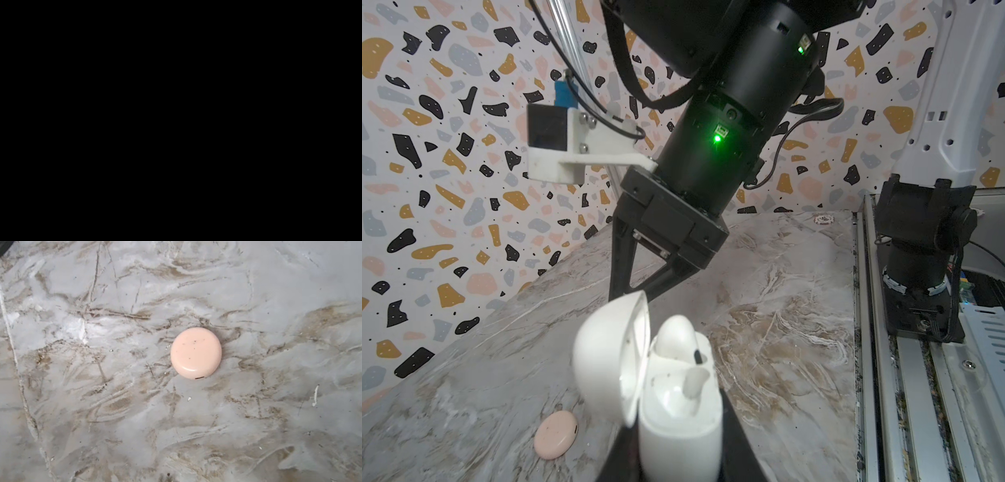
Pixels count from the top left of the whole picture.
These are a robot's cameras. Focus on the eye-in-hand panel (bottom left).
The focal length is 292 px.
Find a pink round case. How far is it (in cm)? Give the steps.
Position in the image: (196, 352)
Opposite edges: (170, 353), (222, 353)
Apparent size = 222 - 170 = 52 px
Actual size ≈ 4.9 cm
Depth = focal length · actual size / apparent size = 292 · 4.9 / 52 = 27.5 cm
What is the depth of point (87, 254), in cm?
38.2
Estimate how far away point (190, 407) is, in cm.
28.5
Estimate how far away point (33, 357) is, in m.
0.355
